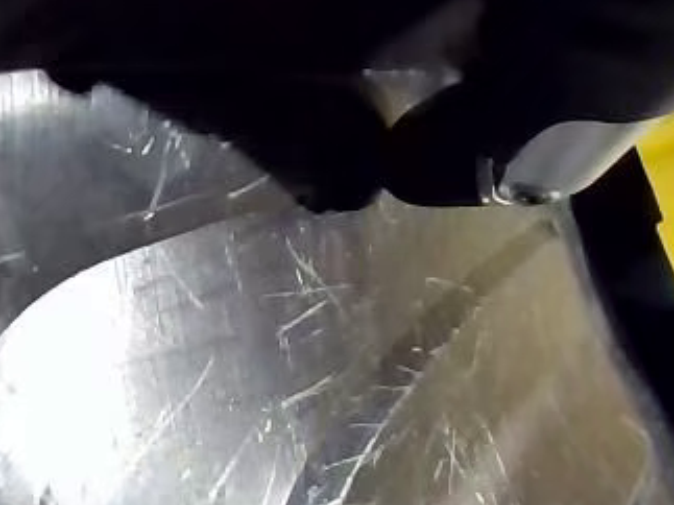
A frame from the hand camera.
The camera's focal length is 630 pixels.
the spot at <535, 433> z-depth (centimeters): 15.1
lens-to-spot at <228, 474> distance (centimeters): 8.8
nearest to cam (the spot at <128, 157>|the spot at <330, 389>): spot at <128, 157>
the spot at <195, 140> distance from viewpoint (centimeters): 9.2
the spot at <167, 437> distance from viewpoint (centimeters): 8.2
